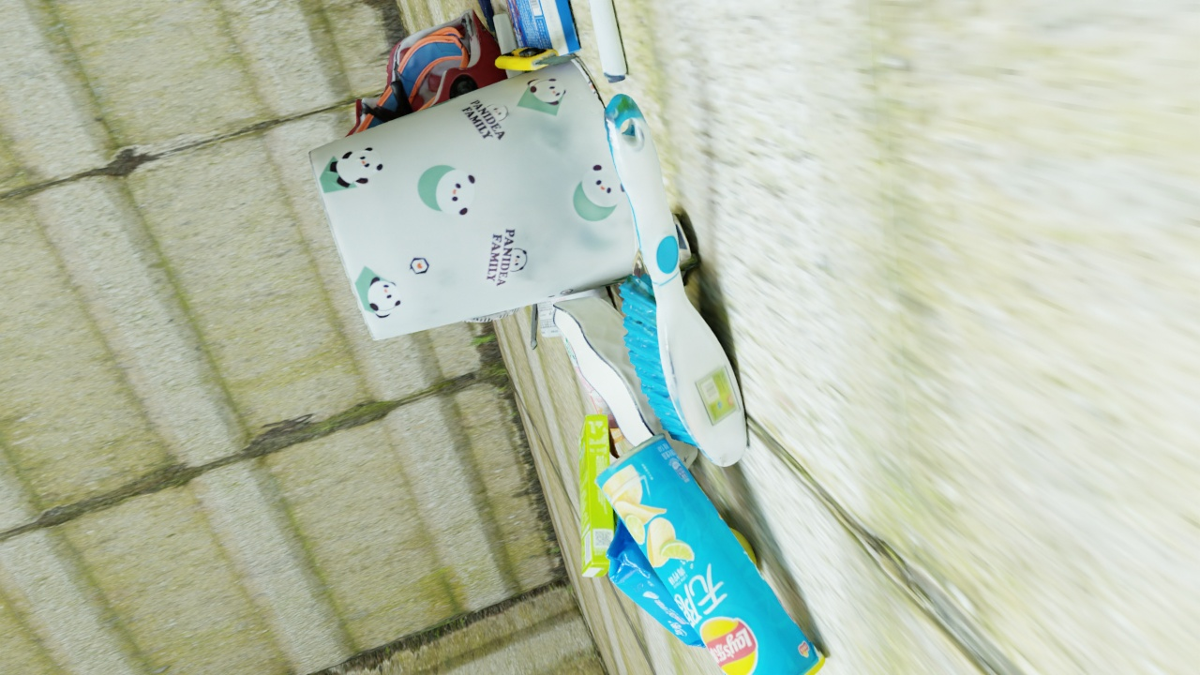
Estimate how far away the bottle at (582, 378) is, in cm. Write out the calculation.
Edges: (591, 290), (612, 428)
Real size ~ 15.7 cm
Apparent size = sqrt((612 - 591)**2 + (428 - 290)**2) = 140 px
Focal length ~ 860 px
Distance = focal length * real size / apparent size = 860 * 15.7 / 140 = 96.4 cm
